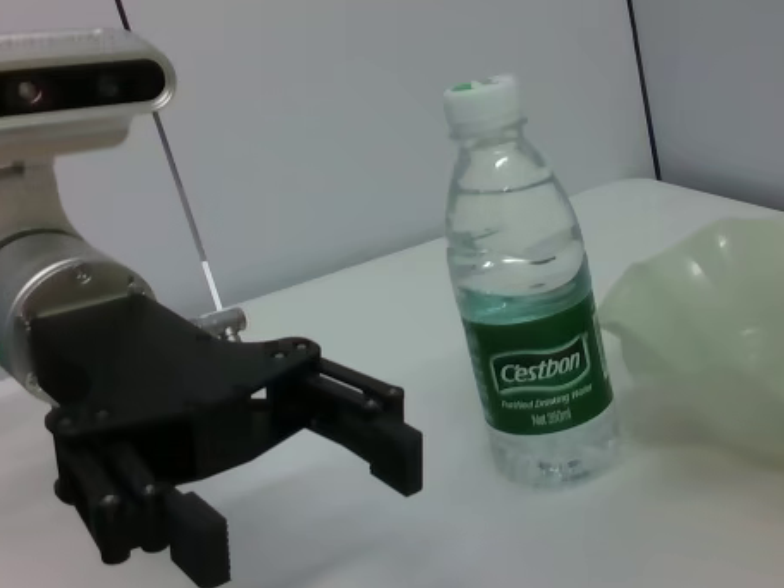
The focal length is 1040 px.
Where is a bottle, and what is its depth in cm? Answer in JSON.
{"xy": [518, 262], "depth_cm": 42.8}
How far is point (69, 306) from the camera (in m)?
0.362
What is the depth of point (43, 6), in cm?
75.8
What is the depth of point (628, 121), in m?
0.925
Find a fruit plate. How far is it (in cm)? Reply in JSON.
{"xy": [731, 325], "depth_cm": 54.1}
